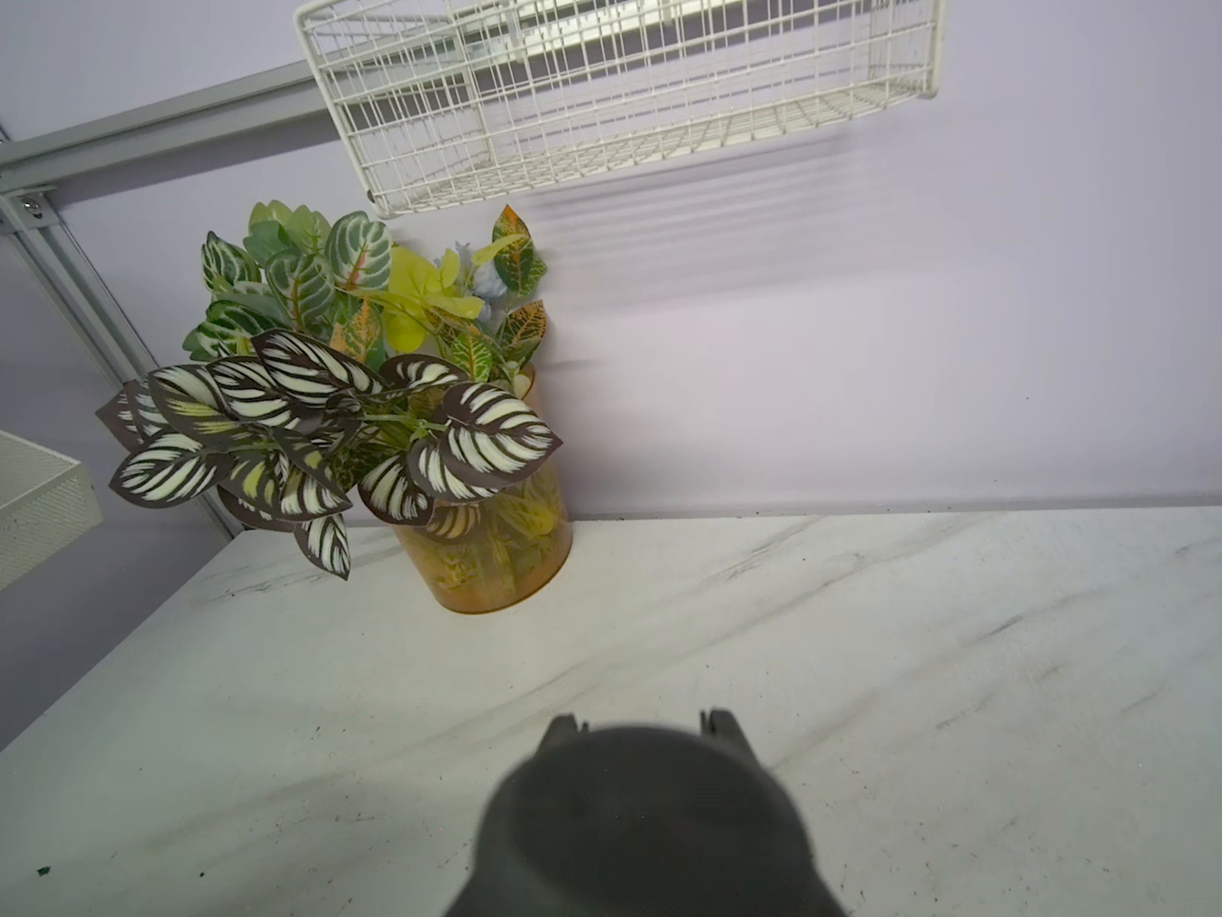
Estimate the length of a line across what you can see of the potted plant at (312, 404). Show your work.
True size ≈ 23.7 cm
Opposite edges: (111, 400), (536, 410)
Apparent size = sqrt((536 - 111)^2 + (410 - 400)^2) = 425 px
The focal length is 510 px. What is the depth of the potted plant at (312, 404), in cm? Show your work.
Distance = focal length * true size / apparent size = 510 * 23.7 / 425 = 28.4 cm
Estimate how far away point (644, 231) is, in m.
0.417
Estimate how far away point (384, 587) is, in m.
0.515
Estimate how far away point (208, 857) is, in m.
0.334
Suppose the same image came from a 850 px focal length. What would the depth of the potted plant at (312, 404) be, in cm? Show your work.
Distance = focal length * true size / apparent size = 850 * 23.7 / 425 = 47.4 cm
